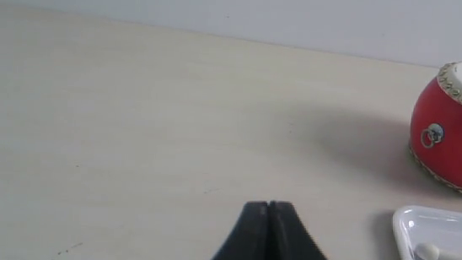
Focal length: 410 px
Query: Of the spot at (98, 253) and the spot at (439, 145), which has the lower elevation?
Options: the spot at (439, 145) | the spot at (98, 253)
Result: the spot at (98, 253)
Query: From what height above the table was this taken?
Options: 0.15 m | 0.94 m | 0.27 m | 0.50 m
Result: 0.27 m
